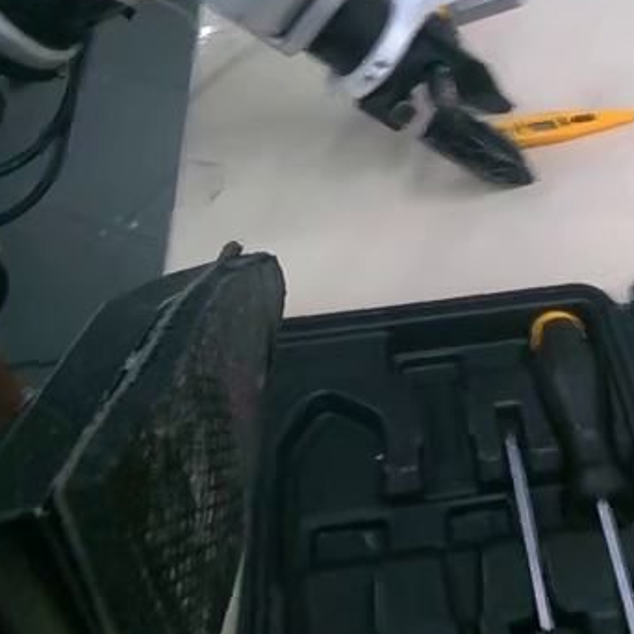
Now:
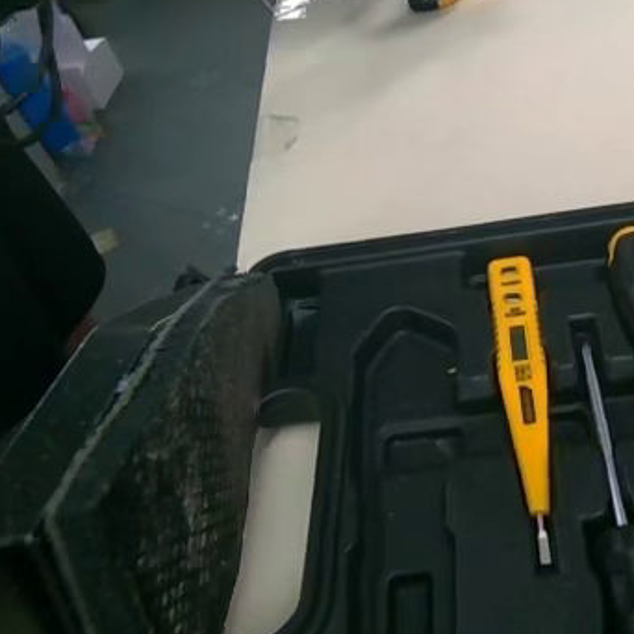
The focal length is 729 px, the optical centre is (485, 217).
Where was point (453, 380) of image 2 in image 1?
[379, 469]
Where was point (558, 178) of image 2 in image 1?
[485, 246]
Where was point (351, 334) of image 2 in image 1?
[276, 418]
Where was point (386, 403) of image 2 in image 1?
[311, 490]
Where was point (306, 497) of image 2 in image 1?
hidden
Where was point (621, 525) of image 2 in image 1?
[547, 629]
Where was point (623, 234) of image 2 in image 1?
[548, 319]
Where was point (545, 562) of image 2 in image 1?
out of view
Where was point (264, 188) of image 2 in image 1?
[182, 240]
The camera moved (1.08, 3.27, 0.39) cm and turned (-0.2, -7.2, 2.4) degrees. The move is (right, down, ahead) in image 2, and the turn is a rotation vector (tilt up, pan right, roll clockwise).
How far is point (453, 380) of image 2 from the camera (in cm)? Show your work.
In image 1: (379, 469)
Lens distortion: small
Corrected for the turn = (379, 469) rotated by (0.2, 7.2, -2.4) degrees = (482, 466)
Disparity in y = 466 - 380 = 86 px
Pixels from centre = 466 - 217 = 249 px
Depth = (focal length * move down - pixels from centre * move ahead) / disparity = (729 * 3.27 - 249 * 0.39) / 86 = (2383.83 - 97.11) / 86 = 2286.72 / 86 = 26.6 cm
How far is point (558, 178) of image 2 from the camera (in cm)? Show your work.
In image 1: (485, 246)
Lens distortion: small
Corrected for the turn = (485, 246) rotated by (0.2, 7.2, -2.4) degrees = (578, 242)
Disparity in y = 242 - 178 = 64 px
Pixels from centre = 242 - 217 = 25 px
Depth = (focal length * move down - pixels from centre * move ahead) / disparity = (729 * 3.27 - 25 * 0.39) / 64 = (2383.83 - 9.75) / 64 = 2374.08 / 64 = 37.1 cm
